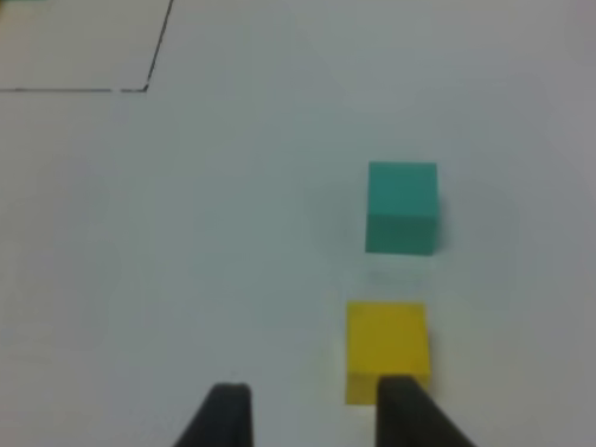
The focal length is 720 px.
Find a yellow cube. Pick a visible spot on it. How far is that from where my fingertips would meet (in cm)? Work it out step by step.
Where the fingertips would meet: pixel (298, 414), depth ≈ 12.0 cm
Yellow cube: pixel (388, 346), depth ≈ 36.1 cm
Ahead = object depth - fingertip depth = 36.1 - 12.0 = 24.1 cm
Right of the fingertips ≈ 5.0 cm
Down from the fingertips ≈ 2.6 cm
Straight-line distance = sqrt(ahead^2 + right^2 + down^2) = sqrt(24.1^2 + 5.0^2 + 2.6^2) = 24.8 cm
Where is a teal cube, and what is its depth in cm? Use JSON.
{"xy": [402, 205], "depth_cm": 40.9}
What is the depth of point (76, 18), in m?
0.591
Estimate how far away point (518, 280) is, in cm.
41.8
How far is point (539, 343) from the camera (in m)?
0.392
